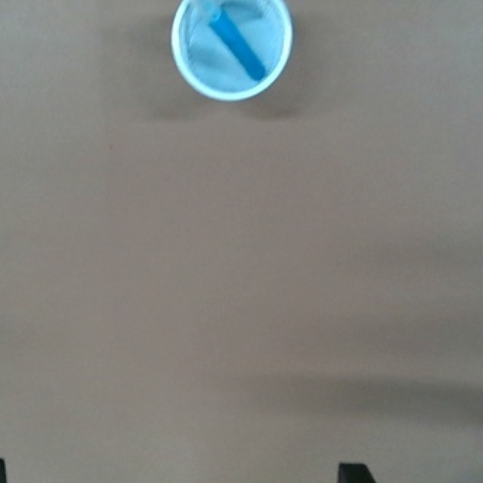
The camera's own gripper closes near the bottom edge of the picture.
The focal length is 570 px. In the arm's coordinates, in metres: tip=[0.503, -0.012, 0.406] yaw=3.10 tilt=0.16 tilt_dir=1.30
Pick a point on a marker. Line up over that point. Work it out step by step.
Marker: at (240, 45)
Where the gripper would land: (213, 221)
Error right in the picture ≈ 0.026 m
Error up in the picture ≈ 0.157 m
Picture right, in the arm's axes = (cos(yaw), sin(yaw)) = (cos(3.10), sin(3.10)) = (-0.999, 0.042)
Picture up, in the arm's axes = (-sin(yaw), cos(yaw)) = (-0.042, -0.999)
Move = error right × picture right + error up × picture up = 0.026 × (-0.999, 0.042) + 0.157 × (-0.042, -0.999) = (-0.033, -0.156) m
Target = tip + move = (0.503, -0.012) + (-0.033, -0.156) = (0.470, -0.168) m
Length of the move = √((-0.033)² + (-0.156)²) = 0.159 m
Lined up already (within 0.02 m)? 0.159 ≥ 0.02, so no
